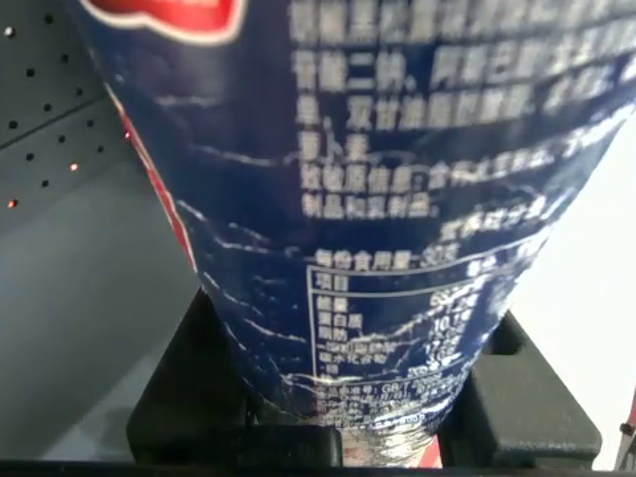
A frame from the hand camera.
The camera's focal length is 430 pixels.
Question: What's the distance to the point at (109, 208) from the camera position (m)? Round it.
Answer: 0.34 m.

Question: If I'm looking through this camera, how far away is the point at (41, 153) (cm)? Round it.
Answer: The depth is 29 cm.

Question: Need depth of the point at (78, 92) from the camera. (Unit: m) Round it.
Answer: That's 0.30 m.

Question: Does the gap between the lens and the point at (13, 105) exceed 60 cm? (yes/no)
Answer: no

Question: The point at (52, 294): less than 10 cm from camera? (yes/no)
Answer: no

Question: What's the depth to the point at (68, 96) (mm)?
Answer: It's about 293 mm away.

